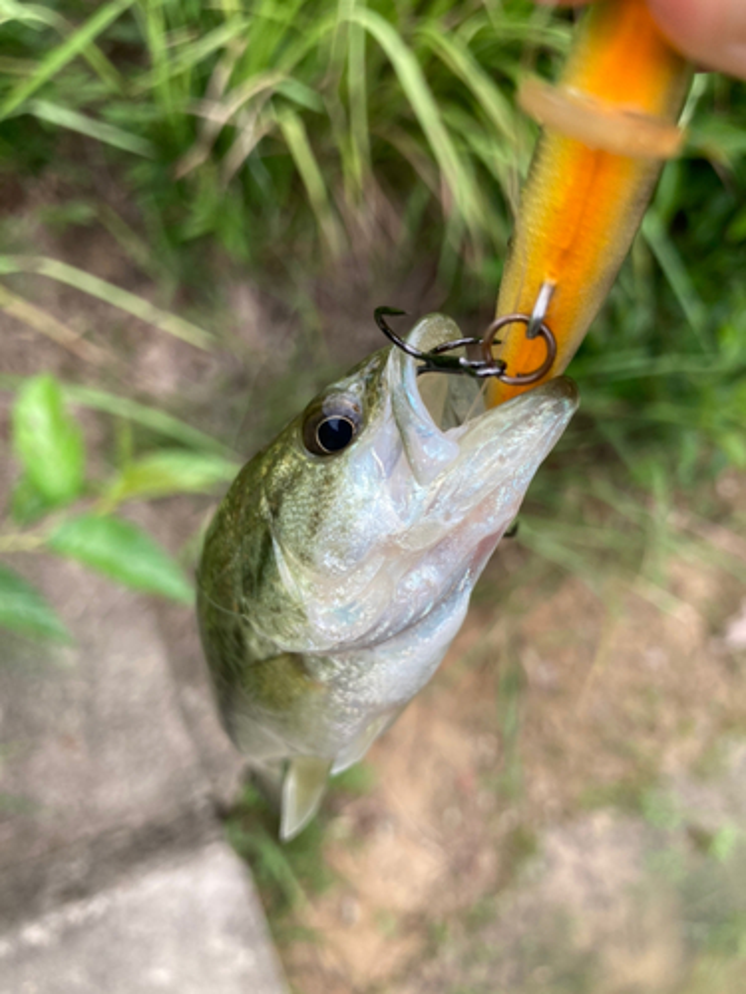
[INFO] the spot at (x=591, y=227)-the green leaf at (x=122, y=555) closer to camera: spot at (x=591, y=227)
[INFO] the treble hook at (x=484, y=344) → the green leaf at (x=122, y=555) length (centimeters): 10.3
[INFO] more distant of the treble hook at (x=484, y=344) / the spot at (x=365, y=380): spot at (x=365, y=380)
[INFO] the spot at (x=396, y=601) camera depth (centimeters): 15.4
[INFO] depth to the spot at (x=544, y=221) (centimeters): 11.9
